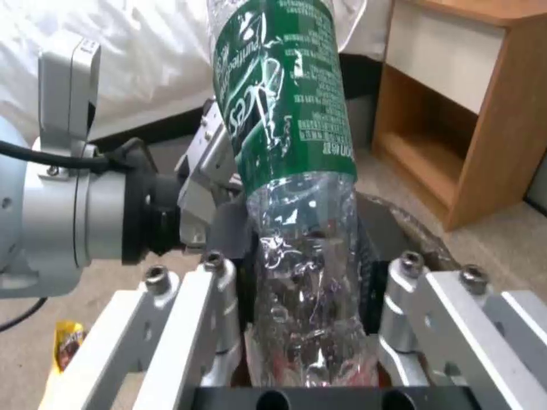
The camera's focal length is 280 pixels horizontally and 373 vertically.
Say whether the surface at column 375, row 122 is located less than 500 millimeters from the camera that shot this.
Answer:
No
Tell me the distance from the viewpoint to the surface at column 224, row 163.
Answer:
232 millimeters
Which is the closer of the two, the surface at column 52, row 314 or the surface at column 522, row 39?
Answer:
The surface at column 522, row 39
What's farther from the viewpoint: the surface at column 408, row 112 or the surface at column 168, row 133?
Answer:
The surface at column 408, row 112
Less than 500 millimeters from the camera: is that where the surface at column 528, row 81 is?
Answer:
No
Report the point-to-point distance between the surface at column 168, row 133 and the surface at column 52, row 314.
Answer:
473 millimeters
